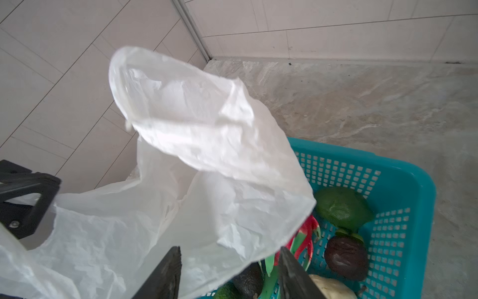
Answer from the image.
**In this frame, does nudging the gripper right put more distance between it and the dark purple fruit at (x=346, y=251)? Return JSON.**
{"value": false}

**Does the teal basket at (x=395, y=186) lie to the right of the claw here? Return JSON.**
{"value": true}

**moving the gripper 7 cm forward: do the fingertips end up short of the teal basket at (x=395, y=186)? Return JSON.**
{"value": true}

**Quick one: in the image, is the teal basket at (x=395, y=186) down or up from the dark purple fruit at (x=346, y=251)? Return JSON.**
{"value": "up"}

